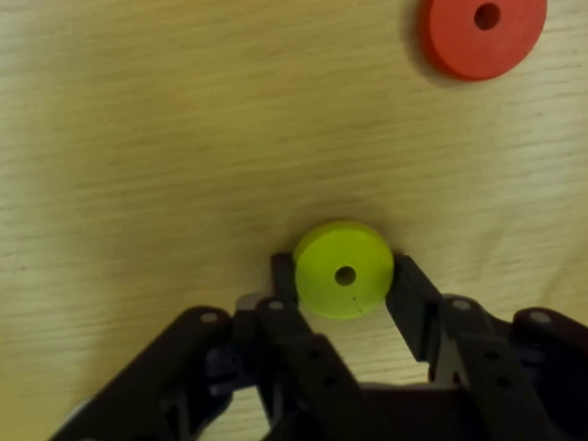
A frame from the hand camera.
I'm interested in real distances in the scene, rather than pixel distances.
How much is the distance from the spot at (138, 84) to the spot at (315, 123)? 6.1 centimetres
Using depth, how far is the spot at (354, 278) from the spot at (465, 203)? 5.0 centimetres
What depth does the camera see the spot at (87, 209) at? 15.8 centimetres
Give the 3D distance separating the spot at (260, 116) and the spot at (264, 280). 6.2 centimetres
ok so the spot at (465, 203) and the spot at (138, 84), which one is further away from the camera in this shot the spot at (465, 203)
what depth is the spot at (315, 123) at 15.5 centimetres
